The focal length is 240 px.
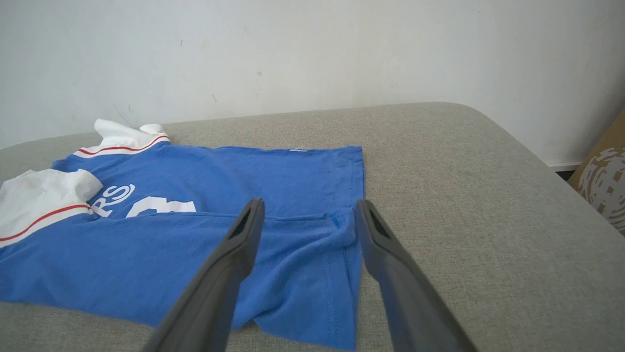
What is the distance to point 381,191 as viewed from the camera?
0.273m

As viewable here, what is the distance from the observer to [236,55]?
529mm

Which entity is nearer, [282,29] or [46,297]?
[46,297]

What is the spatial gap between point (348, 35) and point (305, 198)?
40.5 cm

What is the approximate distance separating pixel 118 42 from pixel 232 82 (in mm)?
254

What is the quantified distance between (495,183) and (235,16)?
0.537 m

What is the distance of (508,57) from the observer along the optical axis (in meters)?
0.521

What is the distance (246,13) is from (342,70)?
0.230 meters

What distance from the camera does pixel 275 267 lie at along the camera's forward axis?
0.674 feet

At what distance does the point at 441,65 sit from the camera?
0.537 meters

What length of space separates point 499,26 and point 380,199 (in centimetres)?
51.0

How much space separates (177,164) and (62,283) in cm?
17.5

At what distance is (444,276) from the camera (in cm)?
20.1

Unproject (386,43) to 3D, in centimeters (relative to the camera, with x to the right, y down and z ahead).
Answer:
(16.3, -28.0, 51.1)

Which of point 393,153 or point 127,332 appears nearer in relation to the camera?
point 127,332

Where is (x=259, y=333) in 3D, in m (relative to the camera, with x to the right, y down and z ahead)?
(-0.040, 0.123, 0.184)

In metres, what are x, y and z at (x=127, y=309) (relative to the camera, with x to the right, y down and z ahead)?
(-0.148, 0.109, 0.188)

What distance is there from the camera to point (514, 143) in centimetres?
34.9

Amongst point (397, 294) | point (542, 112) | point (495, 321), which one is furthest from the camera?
point (542, 112)

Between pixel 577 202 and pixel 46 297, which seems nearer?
pixel 46 297

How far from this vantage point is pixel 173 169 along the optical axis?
12.75 inches

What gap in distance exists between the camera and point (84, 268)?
0.213 m

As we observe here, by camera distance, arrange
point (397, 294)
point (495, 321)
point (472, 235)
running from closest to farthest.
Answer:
point (397, 294)
point (495, 321)
point (472, 235)
